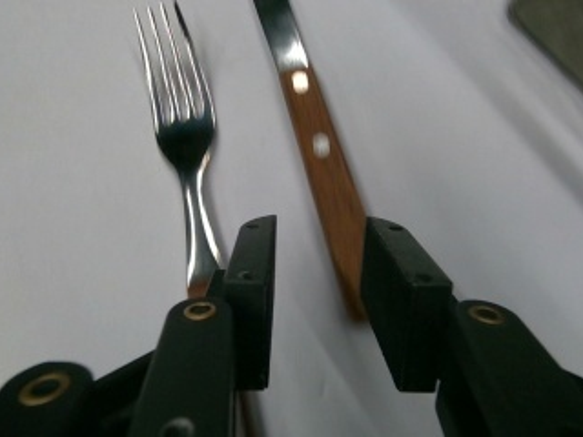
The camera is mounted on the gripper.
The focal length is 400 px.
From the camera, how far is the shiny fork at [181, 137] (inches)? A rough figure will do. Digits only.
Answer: 6
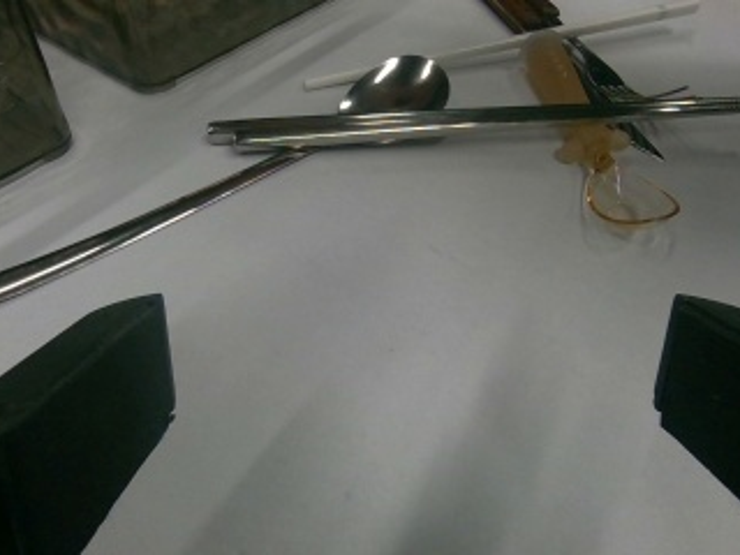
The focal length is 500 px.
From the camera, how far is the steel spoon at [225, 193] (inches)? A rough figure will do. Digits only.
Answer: 7
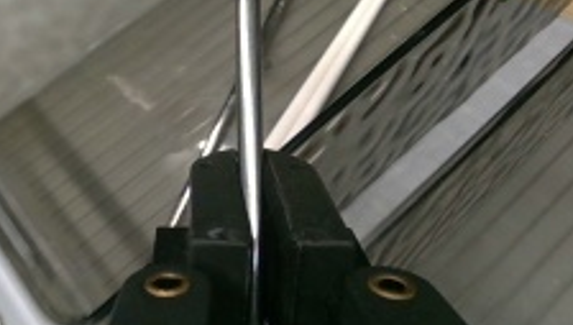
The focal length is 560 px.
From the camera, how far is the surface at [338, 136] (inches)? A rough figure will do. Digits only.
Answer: 7
